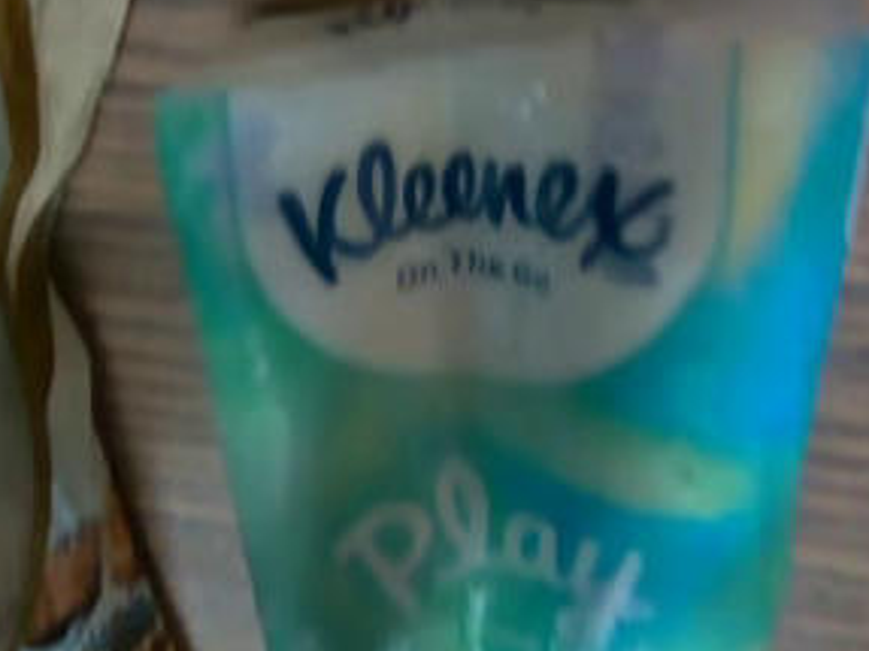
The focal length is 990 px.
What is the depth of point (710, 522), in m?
0.082
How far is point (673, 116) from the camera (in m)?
0.068
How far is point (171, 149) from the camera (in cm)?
7.5
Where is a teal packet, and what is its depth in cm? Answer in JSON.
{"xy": [513, 180], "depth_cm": 7.1}
